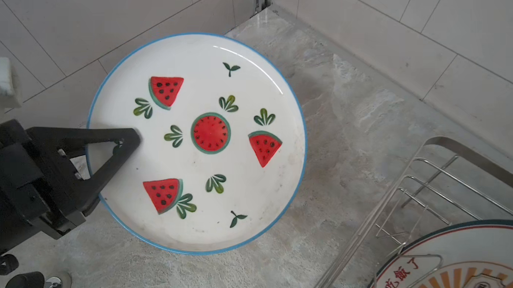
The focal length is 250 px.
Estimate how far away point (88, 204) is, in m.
0.198
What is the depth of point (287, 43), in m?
0.494
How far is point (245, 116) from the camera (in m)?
0.258
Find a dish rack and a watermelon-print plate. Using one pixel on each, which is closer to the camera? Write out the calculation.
Dish rack: pixel (421, 206), depth ≈ 34.2 cm
Watermelon-print plate: pixel (204, 186), depth ≈ 24.0 cm
Comparison: 24.0 < 34.2
Answer: watermelon-print plate
